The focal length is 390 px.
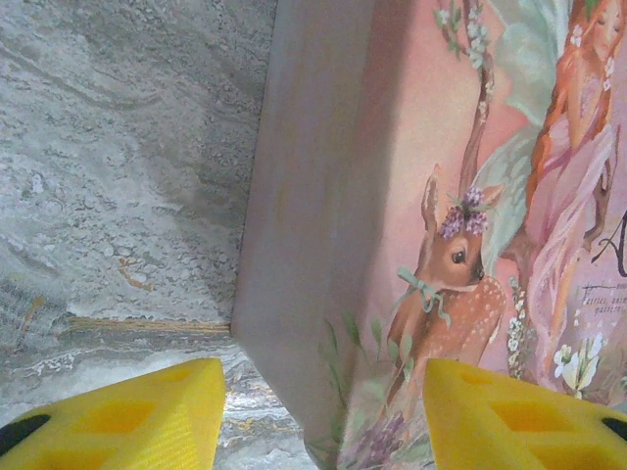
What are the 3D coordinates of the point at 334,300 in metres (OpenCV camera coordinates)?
(0.004, 0.016, 0.096)

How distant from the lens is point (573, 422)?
62mm

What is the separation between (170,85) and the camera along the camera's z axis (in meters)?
0.137

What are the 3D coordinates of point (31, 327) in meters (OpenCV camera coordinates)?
(-0.097, 0.031, 0.129)

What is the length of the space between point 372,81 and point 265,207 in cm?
6.7

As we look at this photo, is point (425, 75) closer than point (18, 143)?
Yes

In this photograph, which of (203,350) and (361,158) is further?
(203,350)

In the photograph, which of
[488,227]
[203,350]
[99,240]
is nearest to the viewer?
[488,227]

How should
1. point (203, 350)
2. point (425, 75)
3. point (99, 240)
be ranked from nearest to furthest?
point (425, 75) < point (99, 240) < point (203, 350)

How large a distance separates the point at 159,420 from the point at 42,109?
0.356 ft

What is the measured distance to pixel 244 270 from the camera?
15.7 centimetres

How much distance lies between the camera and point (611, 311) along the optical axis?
0.528 feet

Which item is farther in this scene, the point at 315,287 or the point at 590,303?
the point at 590,303

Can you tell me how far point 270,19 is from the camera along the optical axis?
150 mm

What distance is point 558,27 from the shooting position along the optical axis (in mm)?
104

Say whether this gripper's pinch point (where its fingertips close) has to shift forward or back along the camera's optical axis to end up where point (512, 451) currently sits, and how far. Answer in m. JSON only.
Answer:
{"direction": "back", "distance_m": 0.038}

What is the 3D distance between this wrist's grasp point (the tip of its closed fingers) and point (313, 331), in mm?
14

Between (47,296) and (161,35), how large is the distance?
0.098m

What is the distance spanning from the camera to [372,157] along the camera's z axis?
0.087 metres

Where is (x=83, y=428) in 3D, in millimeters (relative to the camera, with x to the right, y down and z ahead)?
(-39, 32, 63)

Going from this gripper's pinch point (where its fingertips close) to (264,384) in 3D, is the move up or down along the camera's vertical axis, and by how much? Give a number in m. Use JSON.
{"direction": "down", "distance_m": 0.035}

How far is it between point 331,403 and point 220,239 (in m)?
0.086

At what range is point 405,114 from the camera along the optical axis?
84 mm

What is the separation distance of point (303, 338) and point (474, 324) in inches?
1.97

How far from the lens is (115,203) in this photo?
0.135 meters

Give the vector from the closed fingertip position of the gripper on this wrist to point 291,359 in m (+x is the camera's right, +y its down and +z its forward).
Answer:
(-0.009, 0.002, 0.021)

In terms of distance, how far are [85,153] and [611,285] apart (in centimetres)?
20.7
